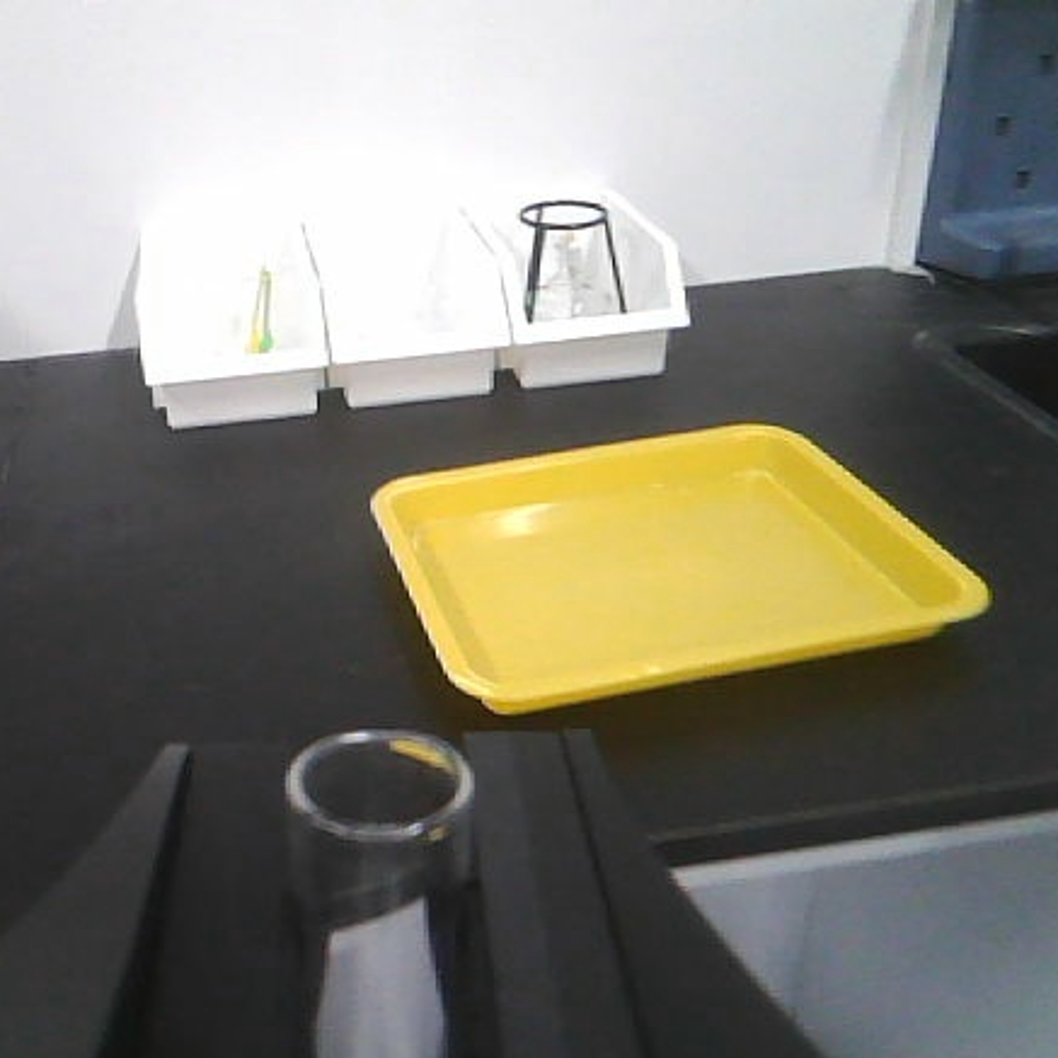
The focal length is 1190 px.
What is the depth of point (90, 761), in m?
0.680
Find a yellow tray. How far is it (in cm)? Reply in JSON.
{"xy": [604, 570], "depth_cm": 81.4}
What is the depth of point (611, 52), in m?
1.143
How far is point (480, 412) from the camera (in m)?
1.037
